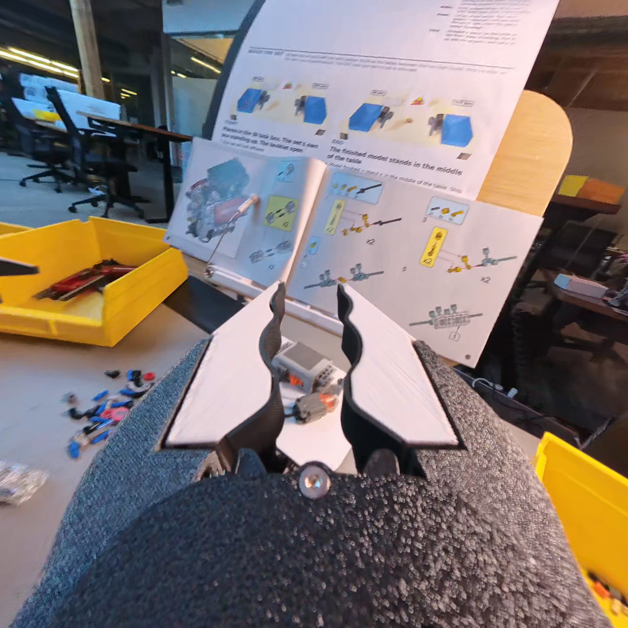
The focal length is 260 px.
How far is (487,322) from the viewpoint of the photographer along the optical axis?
213 mm

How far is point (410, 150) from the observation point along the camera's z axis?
0.23 metres

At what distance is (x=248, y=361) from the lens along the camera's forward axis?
0.09m

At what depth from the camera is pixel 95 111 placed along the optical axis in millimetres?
3056

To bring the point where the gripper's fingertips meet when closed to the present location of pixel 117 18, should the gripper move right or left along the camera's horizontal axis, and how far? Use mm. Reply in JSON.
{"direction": "left", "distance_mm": 3256}

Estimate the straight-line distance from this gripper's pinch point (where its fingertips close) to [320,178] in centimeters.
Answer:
14.8

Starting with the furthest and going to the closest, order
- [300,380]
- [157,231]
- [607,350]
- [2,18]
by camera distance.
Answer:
[2,18], [607,350], [157,231], [300,380]

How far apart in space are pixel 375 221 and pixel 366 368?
7.15 inches

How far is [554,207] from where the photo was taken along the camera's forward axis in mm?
1177

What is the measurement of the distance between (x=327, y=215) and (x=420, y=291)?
10.8cm

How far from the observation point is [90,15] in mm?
3712

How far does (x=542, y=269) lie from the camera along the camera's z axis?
1.50 metres

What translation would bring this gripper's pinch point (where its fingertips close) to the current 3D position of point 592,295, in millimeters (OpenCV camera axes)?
(1296, -72, 1075)

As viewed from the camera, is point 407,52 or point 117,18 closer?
point 407,52

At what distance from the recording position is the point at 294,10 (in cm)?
28.2

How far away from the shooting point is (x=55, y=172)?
11.639ft

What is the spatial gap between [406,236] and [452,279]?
5.2cm

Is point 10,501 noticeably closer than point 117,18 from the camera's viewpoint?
Yes

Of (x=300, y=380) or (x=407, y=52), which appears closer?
(x=407, y=52)

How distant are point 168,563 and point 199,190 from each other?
338 millimetres

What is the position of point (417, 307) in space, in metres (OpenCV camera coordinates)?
(0.088, -0.005, 0.224)

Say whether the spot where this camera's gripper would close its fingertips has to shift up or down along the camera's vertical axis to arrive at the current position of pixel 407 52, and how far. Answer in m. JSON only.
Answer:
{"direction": "up", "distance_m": 0.222}

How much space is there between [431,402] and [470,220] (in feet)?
0.64

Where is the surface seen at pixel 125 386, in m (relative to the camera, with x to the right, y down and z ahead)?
(-0.237, 0.091, 0.331)

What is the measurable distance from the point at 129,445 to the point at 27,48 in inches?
293.31

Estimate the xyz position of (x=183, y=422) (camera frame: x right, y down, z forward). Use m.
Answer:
(-0.033, 0.028, 0.067)

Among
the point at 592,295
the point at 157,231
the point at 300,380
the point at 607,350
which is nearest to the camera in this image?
the point at 300,380
